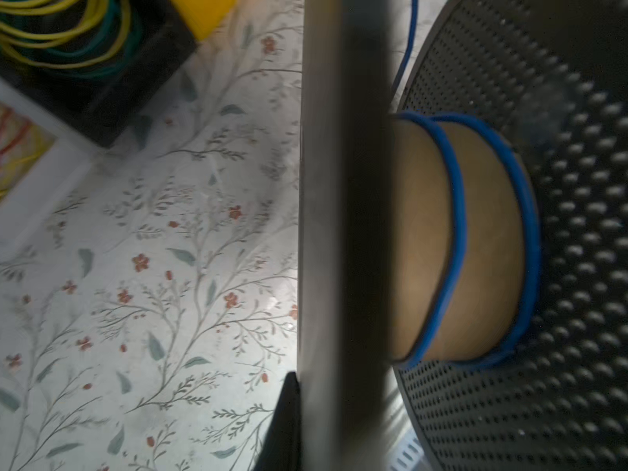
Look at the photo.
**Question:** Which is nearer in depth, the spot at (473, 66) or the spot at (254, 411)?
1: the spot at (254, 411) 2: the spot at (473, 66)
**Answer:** 2

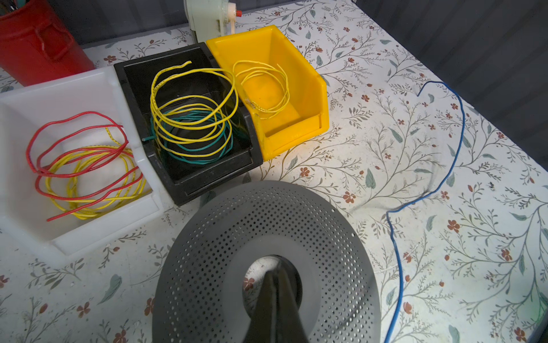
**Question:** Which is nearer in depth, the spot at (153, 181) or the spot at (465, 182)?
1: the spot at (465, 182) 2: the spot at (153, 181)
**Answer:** 2

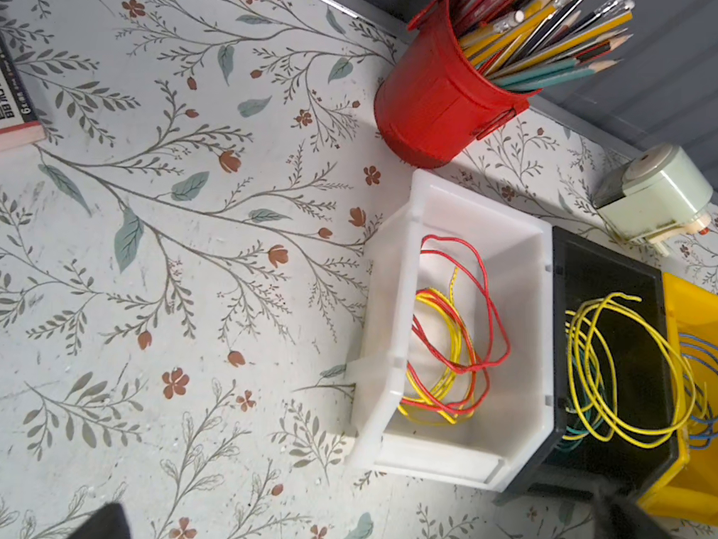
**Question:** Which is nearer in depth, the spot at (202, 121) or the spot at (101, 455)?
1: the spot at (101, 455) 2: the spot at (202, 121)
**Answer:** 1

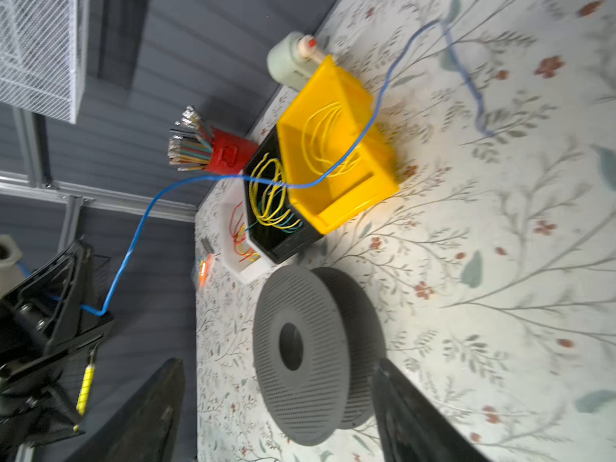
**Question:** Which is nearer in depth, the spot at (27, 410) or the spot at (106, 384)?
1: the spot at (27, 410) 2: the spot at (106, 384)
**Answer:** 1

